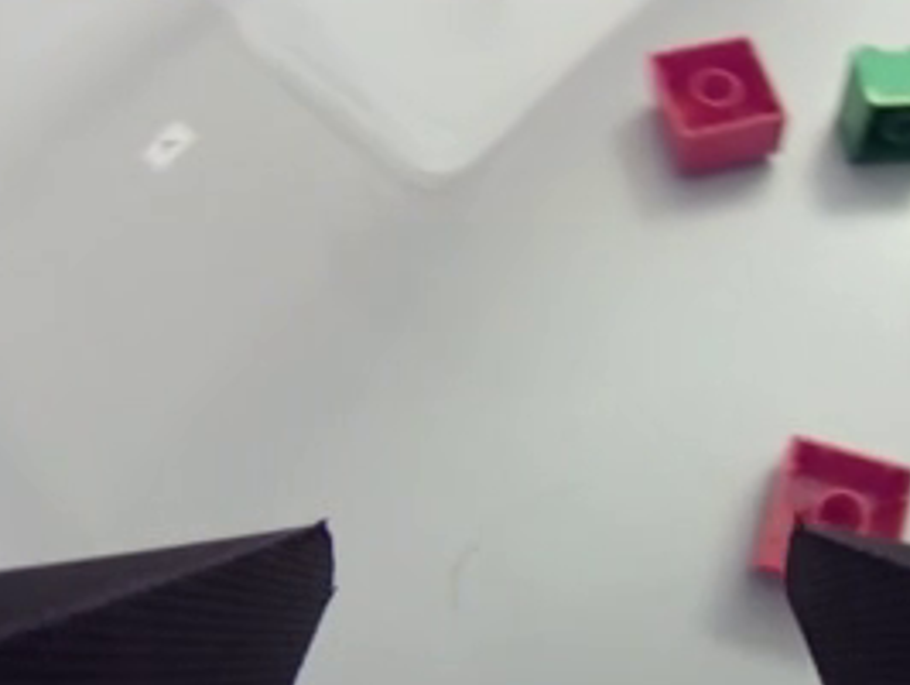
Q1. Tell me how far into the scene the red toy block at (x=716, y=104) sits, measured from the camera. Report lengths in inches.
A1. about 8.0 in

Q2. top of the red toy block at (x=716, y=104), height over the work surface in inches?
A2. about 0.9 in

